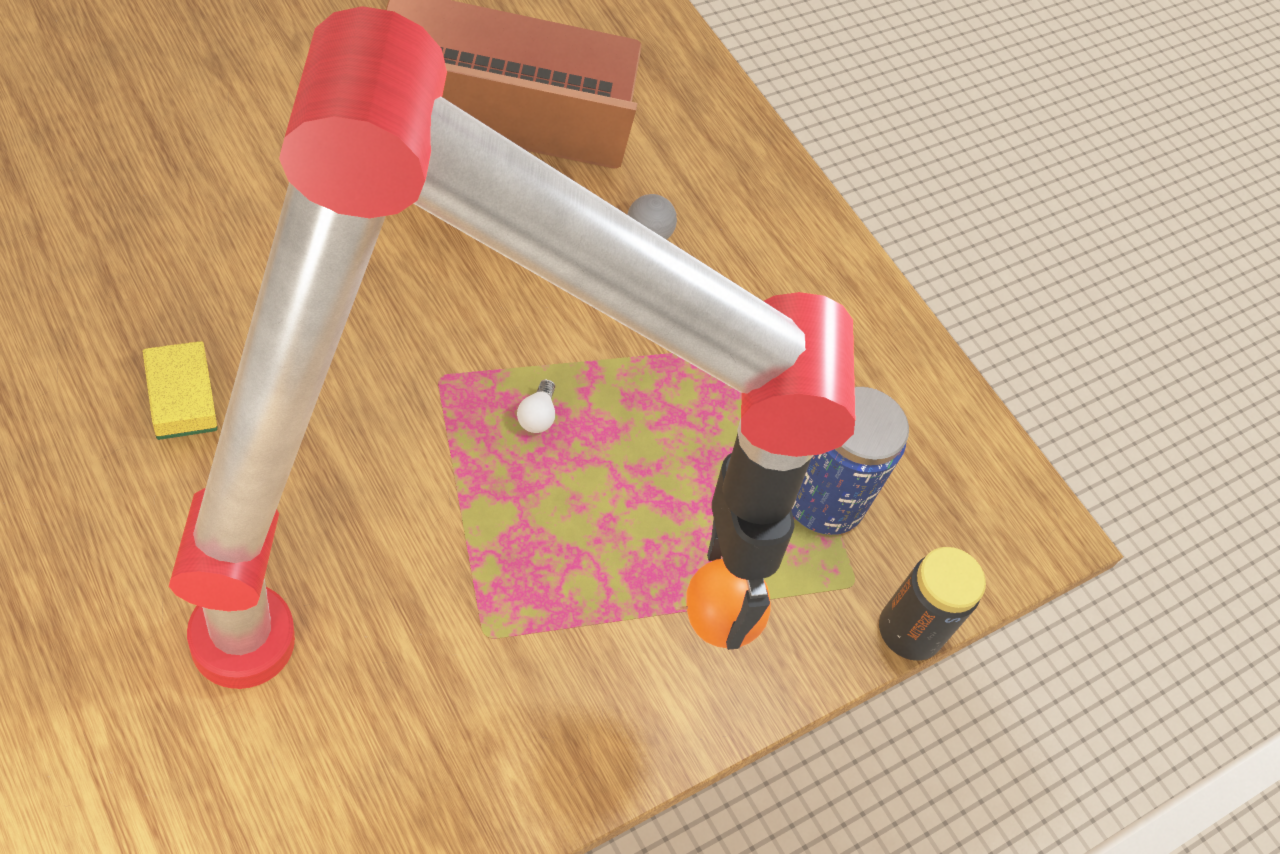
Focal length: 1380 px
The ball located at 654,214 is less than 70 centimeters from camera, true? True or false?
false
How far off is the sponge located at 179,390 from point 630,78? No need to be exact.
Straight line: 69 centimeters.
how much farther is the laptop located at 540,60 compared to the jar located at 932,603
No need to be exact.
Roughly 43 centimeters.
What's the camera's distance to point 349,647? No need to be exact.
Somewhere near 127 centimeters.
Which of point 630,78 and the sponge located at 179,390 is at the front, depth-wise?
That would be the sponge located at 179,390.
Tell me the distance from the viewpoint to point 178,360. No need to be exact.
The camera is 136 centimeters from point 178,360.
